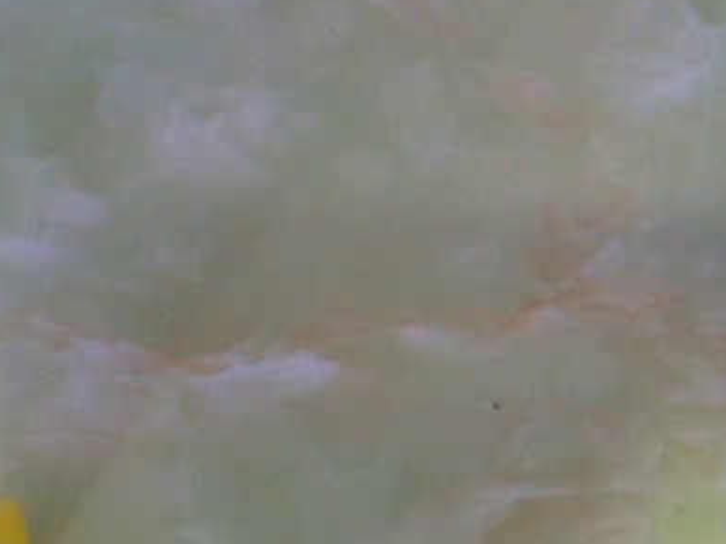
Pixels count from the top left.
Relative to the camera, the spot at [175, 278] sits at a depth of 0.093 m.
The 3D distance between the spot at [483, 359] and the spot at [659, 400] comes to 0.023 m.
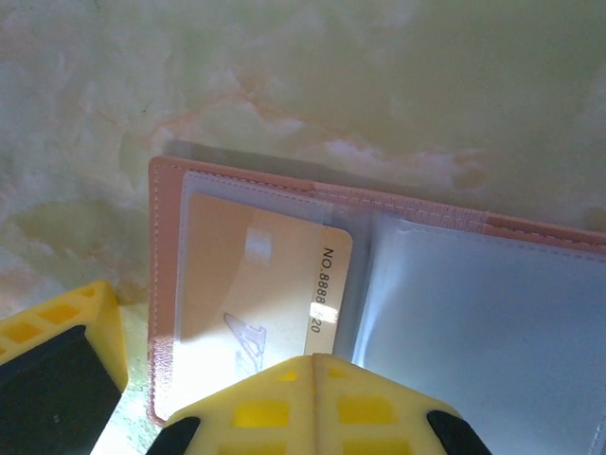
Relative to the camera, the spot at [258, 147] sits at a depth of 0.112 m.
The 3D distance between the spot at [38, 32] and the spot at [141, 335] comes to 0.128 m.
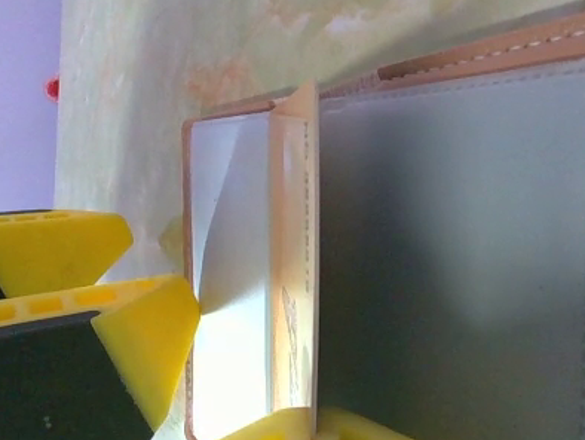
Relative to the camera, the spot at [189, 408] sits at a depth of 0.195 m.
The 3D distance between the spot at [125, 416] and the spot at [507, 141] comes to 0.110 m.
